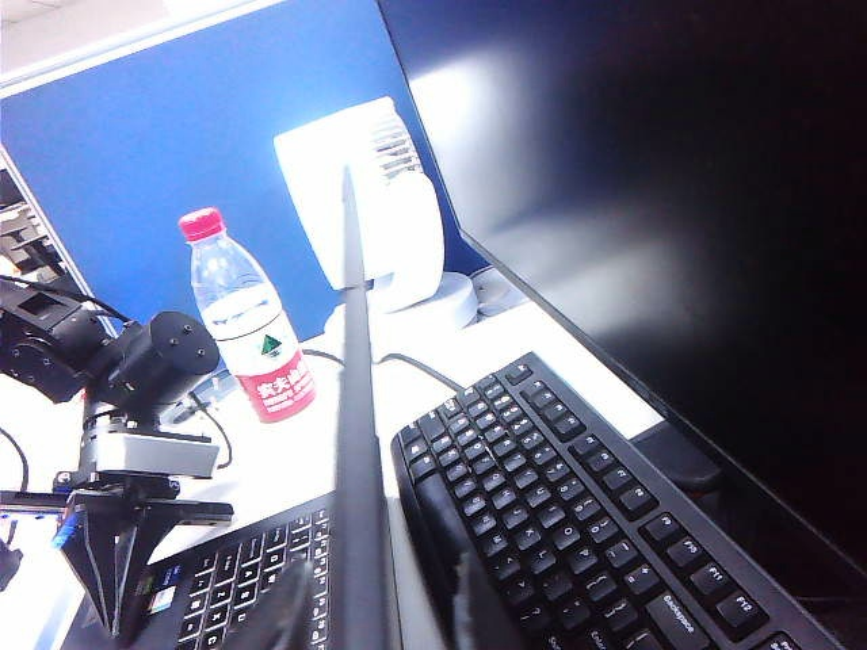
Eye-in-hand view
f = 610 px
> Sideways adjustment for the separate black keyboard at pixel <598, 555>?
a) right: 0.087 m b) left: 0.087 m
a
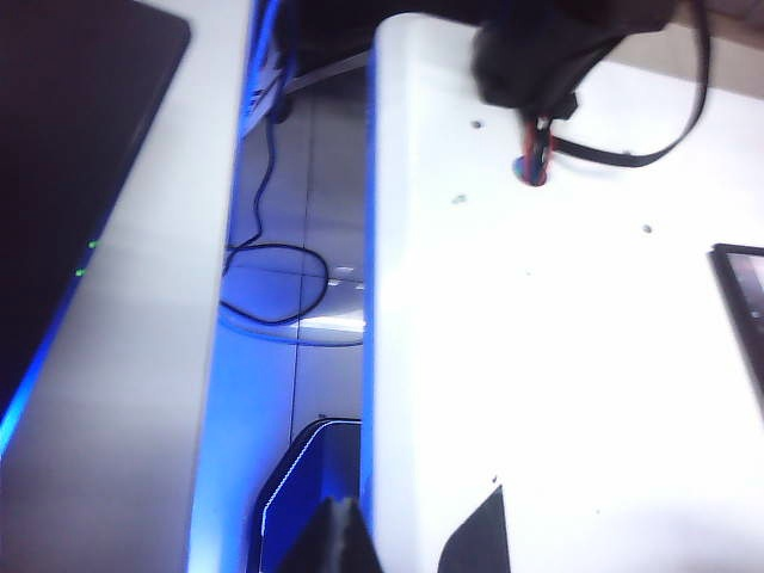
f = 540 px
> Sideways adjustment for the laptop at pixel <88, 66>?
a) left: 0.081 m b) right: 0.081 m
a
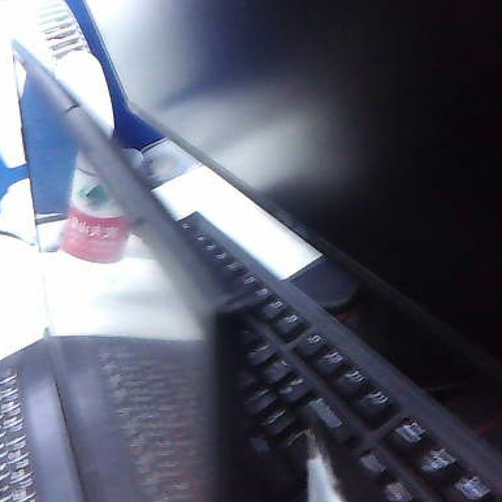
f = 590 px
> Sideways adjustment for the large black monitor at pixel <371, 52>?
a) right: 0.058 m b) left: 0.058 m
a
